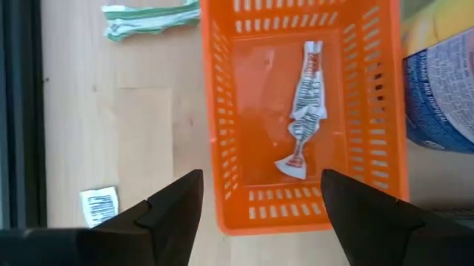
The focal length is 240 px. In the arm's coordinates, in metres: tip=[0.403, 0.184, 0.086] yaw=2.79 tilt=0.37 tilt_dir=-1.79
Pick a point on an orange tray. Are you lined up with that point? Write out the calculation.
Orange tray: pixel (230, 148)
Going straight down, the gripper lands at: (257, 161)
Offset right in the image: about -0.020 m
Offset up in the image: about 0.011 m
Image right, in the arm's axes = (cos(yaw), sin(yaw)) = (cos(2.79), sin(2.79)) = (-0.939, 0.344)
Image up, in the arm's axes = (-sin(yaw), cos(yaw)) = (-0.344, -0.939)
Move = offset right * image right + offset up * image up = -0.020 * (-0.939, 0.344) + 0.011 * (-0.344, -0.939) = (0.015, -0.017) m
Goal = tip + move = (0.403, 0.184) + (0.015, -0.017) = (0.418, 0.167) m
Distance to move = sqrt(0.015^2 + (-0.017)^2) = 0.023 m
Lined up (within 0.02 m)? 0.023 >= 0.02, so no
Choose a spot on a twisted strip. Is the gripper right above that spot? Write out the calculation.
Twisted strip: pixel (304, 111)
Going straight down, the gripper lands at: (257, 161)
Offset right in the image: about 0.035 m
Offset up in the image: about 0.039 m
Image right, in the arm's axes = (cos(yaw), sin(yaw)) = (cos(2.79), sin(2.79)) = (-0.939, 0.344)
Image up, in the arm's axes = (-sin(yaw), cos(yaw)) = (-0.344, -0.939)
Move = offset right * image right + offset up * image up = 0.035 * (-0.939, 0.344) + 0.039 * (-0.344, -0.939) = (-0.046, -0.025) m
Goal = tip + move = (0.403, 0.184) + (-0.046, -0.025) = (0.357, 0.159) m
Distance to move = sqrt((-0.046)^2 + (-0.025)^2) = 0.052 m
Lined up (within 0.02 m)? 0.052 >= 0.02, so no
